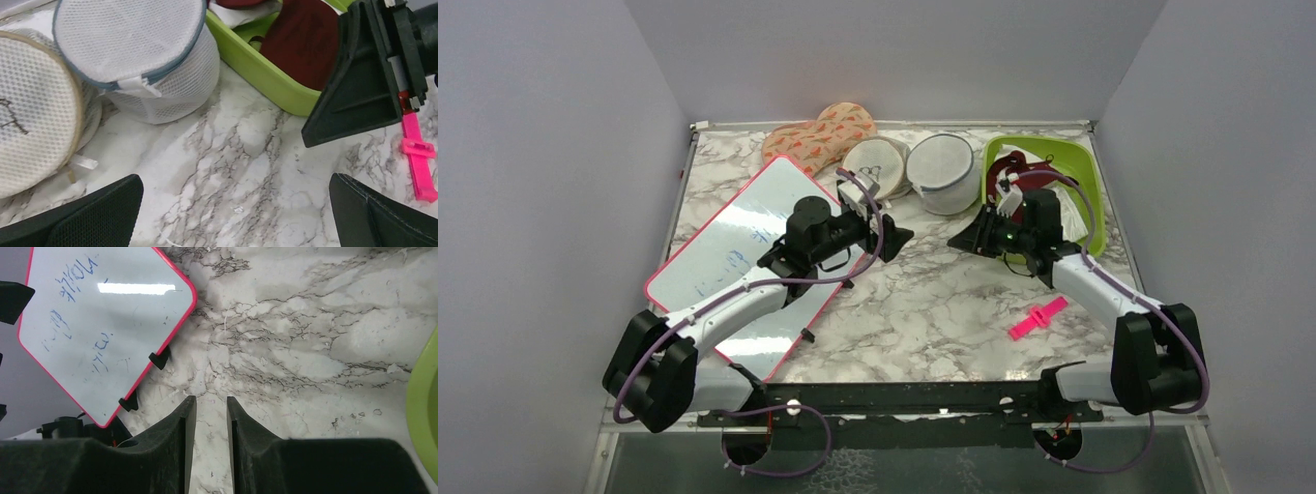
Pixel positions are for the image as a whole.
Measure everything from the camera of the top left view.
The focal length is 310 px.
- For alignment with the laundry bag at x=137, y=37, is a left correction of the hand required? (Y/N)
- Y
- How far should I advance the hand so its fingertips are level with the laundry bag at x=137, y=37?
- 20.7 cm
